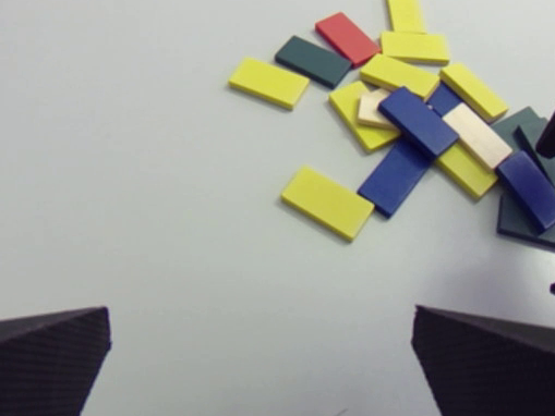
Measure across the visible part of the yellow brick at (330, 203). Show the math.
Real size ≈ 4.1 cm
Edges: (291, 180), (363, 224)
Size in the image = √((363 − 291)² + (224 − 180)²) = 84 px
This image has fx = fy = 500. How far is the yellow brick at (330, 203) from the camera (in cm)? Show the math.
Distance from the camera = focal length × real size / size in the image = 500 × 4.1 / 84 = 24.4 cm
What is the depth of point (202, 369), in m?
0.212
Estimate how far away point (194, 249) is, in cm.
23.9
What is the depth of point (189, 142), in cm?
26.8
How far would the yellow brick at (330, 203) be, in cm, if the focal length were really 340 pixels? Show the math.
Distance from the camera = focal length × real size / size in the image = 340 × 4.1 / 84 = 16.6 cm
